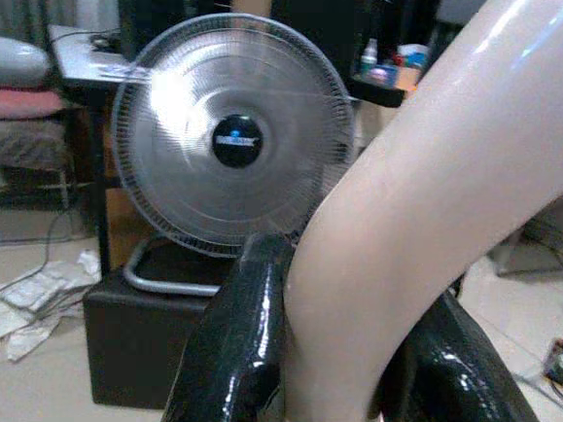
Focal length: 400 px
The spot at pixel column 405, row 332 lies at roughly 2.4 inches from the camera.
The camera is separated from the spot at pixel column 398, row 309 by 2.3 inches.
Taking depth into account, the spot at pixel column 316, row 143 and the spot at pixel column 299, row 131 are 1.5 inches apart.
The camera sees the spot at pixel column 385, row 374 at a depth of 2.6 inches.
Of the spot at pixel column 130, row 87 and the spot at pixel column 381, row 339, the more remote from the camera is the spot at pixel column 130, row 87.
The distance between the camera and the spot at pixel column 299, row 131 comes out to 28.5 inches.
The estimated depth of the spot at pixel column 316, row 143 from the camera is 29.0 inches.
